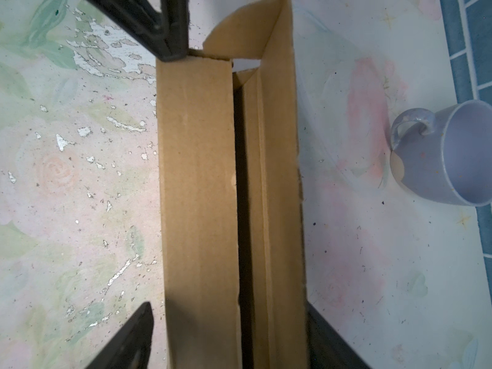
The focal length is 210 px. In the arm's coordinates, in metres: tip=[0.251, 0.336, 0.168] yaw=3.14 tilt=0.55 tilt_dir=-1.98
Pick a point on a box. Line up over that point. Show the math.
Box: at (231, 222)
Spot straight below the gripper: (213, 300)
Offset right in the image ≈ 0.009 m
Offset up in the image ≈ 0.036 m
Image right, in the arm's axes = (cos(yaw), sin(yaw)) = (cos(3.14), sin(3.14)) = (-1.000, 0.002)
Image up, in the arm's axes = (-sin(yaw), cos(yaw)) = (-0.002, -1.000)
Move = offset right × image right + offset up × image up = 0.009 × (-1.000, 0.002) + 0.036 × (-0.002, -1.000) = (-0.009, -0.036) m
Goal = tip + move = (0.251, 0.336) + (-0.009, -0.036) = (0.242, 0.300) m
Length of the move = √((-0.009)² + (-0.036)²) = 0.037 m
Lined up to begin with (within 0.02 m)? 0.037 ≥ 0.02, so no
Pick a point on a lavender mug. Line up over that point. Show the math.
Lavender mug: at (455, 149)
Spot straight below the gripper: (213, 300)
Offset right in the image ≈ 0.375 m
Offset up in the image ≈ 0.115 m
Image right, in the arm's axes = (cos(yaw), sin(yaw)) = (cos(3.14), sin(3.14)) = (-1.000, 0.002)
Image up, in the arm's axes = (-sin(yaw), cos(yaw)) = (-0.002, -1.000)
Move = offset right × image right + offset up × image up = 0.375 × (-1.000, 0.002) + 0.115 × (-0.002, -1.000) = (-0.375, -0.114) m
Goal = tip + move = (0.251, 0.336) + (-0.375, -0.114) = (-0.124, 0.222) m
Length of the move = √((-0.375)² + (-0.114)²) = 0.392 m
Lined up to begin with (within 0.02 m)? 0.392 ≥ 0.02, so no
